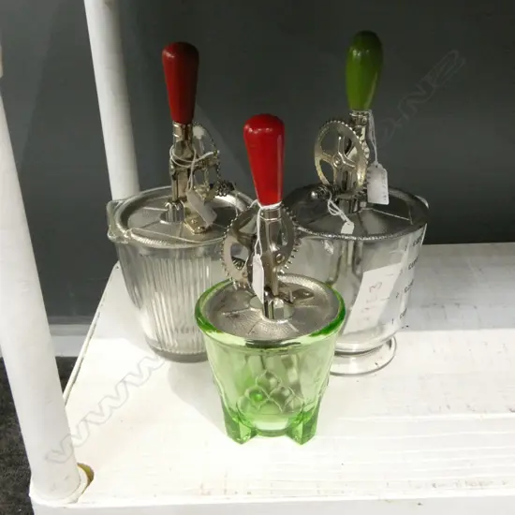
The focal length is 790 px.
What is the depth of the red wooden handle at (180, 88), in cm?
67.0
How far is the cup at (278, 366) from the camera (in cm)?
64.3
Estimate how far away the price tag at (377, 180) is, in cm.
70.4
